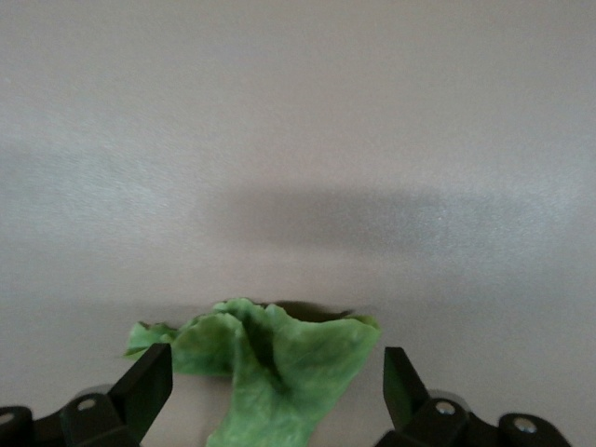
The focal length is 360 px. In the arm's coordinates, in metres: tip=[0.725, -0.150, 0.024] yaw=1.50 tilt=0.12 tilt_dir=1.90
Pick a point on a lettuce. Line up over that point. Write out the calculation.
Lettuce: pixel (270, 368)
Where the gripper would land: (277, 360)
Gap right in the picture ~ -0.004 m
Gap up in the picture ~ -0.006 m
Picture right, in the arm's axes = (cos(yaw), sin(yaw)) = (cos(1.50), sin(1.50)) = (0.071, 0.997)
Picture up, in the arm's axes = (-sin(yaw), cos(yaw)) = (-0.997, 0.071)
Move = gap right * picture right + gap up * picture up = -0.004 * (0.071, 0.997) + (-0.006) * (-0.997, 0.071) = (0.006, -0.004) m
Goal = tip + move = (0.725, -0.150) + (0.006, -0.004) = (0.731, -0.154) m
Length of the move = sqrt(0.006**2 + (-0.004)**2) = 0.007 m
Lined up before the move (within 0.02 m)? 0.007 < 0.02, so yes
